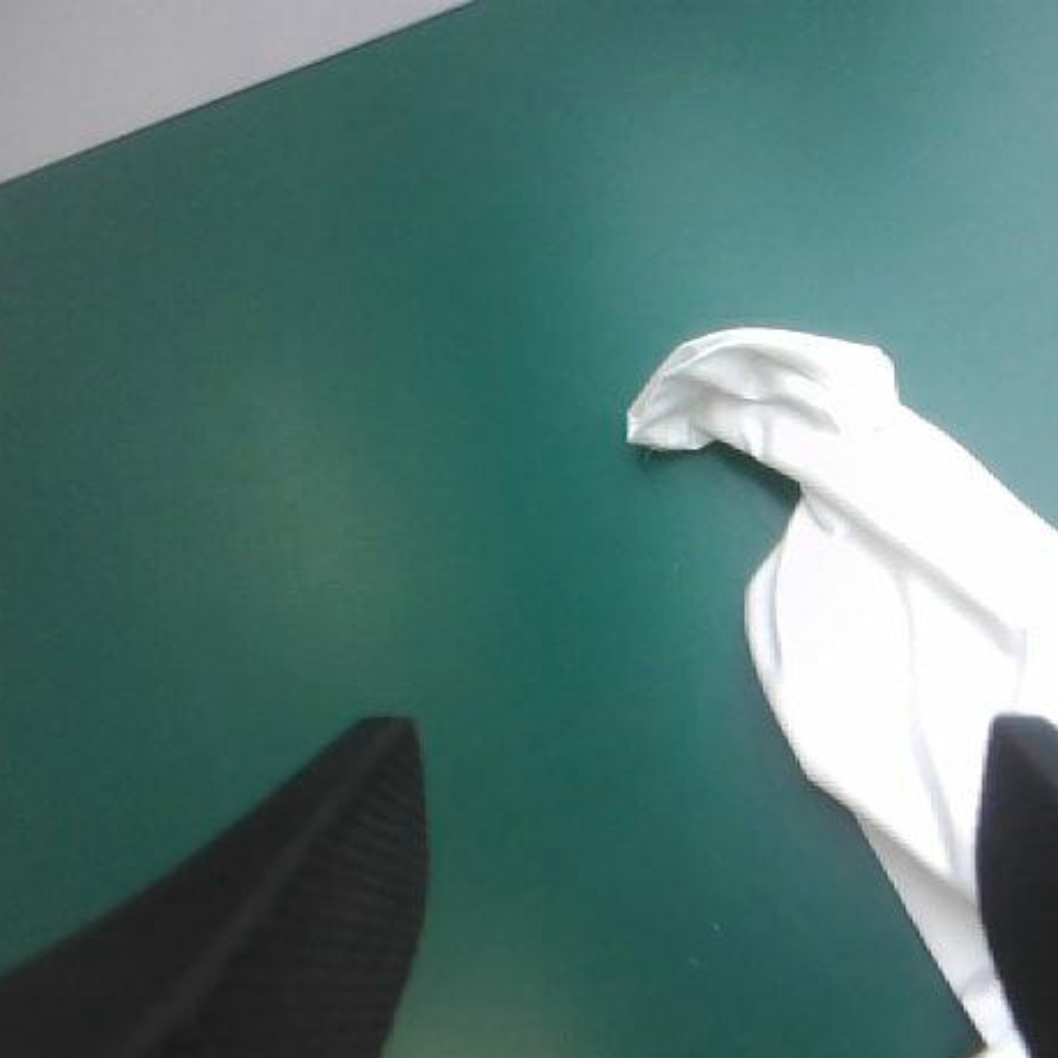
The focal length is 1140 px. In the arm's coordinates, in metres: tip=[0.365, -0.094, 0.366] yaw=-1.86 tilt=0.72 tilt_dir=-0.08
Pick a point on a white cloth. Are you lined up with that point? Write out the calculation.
White cloth: at (920, 609)
Where the gripper would land if lowered straight down: (866, 862)
Gap right in the image ≈ 0.025 m
Gap up in the image ≈ 0.083 m
Image right, in the arm's axes = (cos(yaw), sin(yaw)) = (cos(-1.86), sin(-1.86)) = (-0.285, -0.958)
Image up, in the arm's axes = (-sin(yaw), cos(yaw)) = (0.958, -0.285)
Move = gap right × image right + gap up × image up = 0.025 × (-0.285, -0.958) + 0.083 × (0.958, -0.285) = (0.072, -0.048) m
Target = tip + move = (0.365, -0.094) + (0.072, -0.048) = (0.437, -0.142) m
Distance to move = √(0.072² + (-0.048)²) = 0.087 m
Lined up (within 0.02 m)? 0.087 ≥ 0.02, so no
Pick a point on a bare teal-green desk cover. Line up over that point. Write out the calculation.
Bare teal-green desk cover: at (316, 339)
Where the gripper would land if lowered straight down: (866, 862)
Gap right in the image ≈ -0.221 m
Gap up in the image ≈ 0.222 m
Image right, in the arm's axes = (cos(yaw), sin(yaw)) = (cos(-1.86), sin(-1.86)) = (-0.285, -0.958)
Image up, in the arm's axes = (-sin(yaw), cos(yaw)) = (0.958, -0.285)
Move = gap right × image right + gap up × image up = -0.221 × (-0.285, -0.958) + 0.222 × (0.958, -0.285) = (0.276, 0.148) m
Target = tip + move = (0.365, -0.094) + (0.276, 0.148) = (0.641, 0.054) m
Distance to move = √(0.276² + 0.148²) = 0.313 m
Lined up before the move (within 0.02 m)? 0.313 ≥ 0.02, so no
